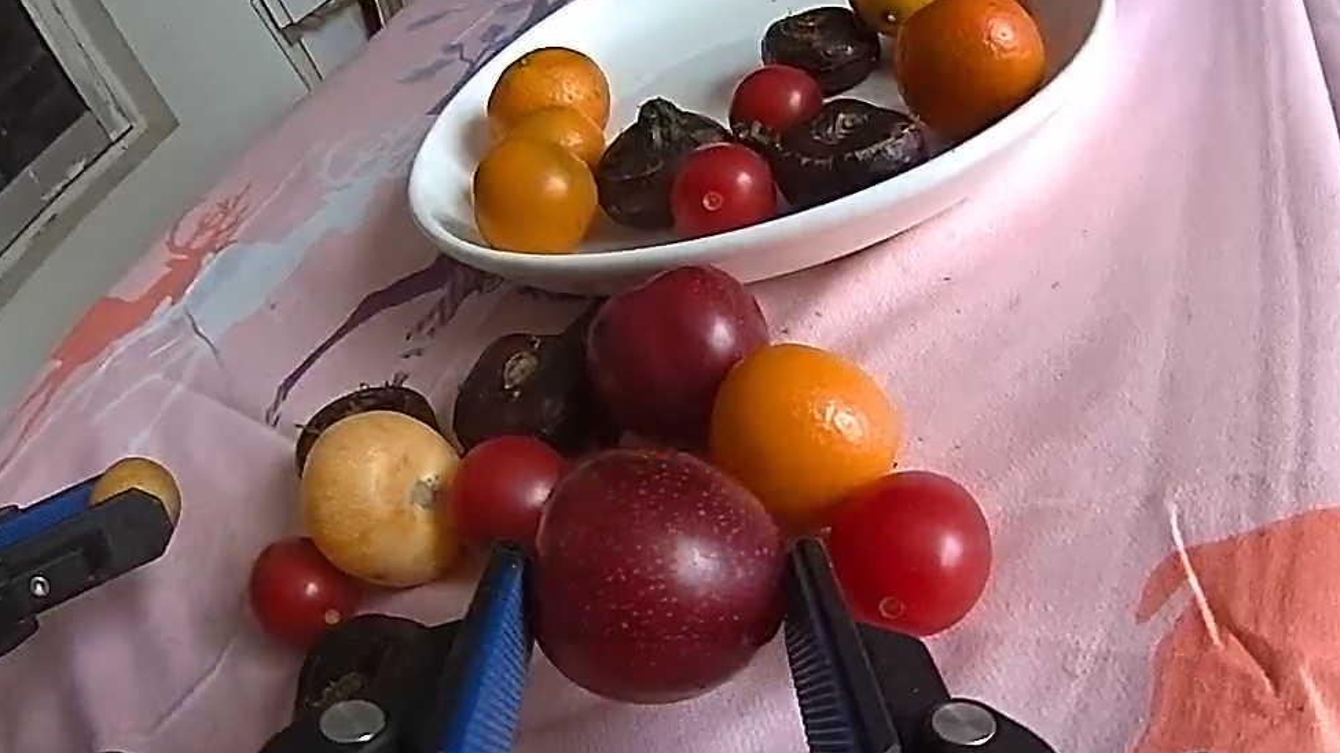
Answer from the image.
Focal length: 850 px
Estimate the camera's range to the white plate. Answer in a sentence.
The depth is 36.9 centimetres.
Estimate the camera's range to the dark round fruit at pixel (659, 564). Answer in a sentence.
The depth is 11.0 centimetres.
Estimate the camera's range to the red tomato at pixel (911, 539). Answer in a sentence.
The depth is 13.1 centimetres.
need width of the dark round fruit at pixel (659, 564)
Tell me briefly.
Maybe 3.4 centimetres.
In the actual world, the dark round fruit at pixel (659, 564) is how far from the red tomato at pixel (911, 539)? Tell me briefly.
Around 4.6 centimetres.
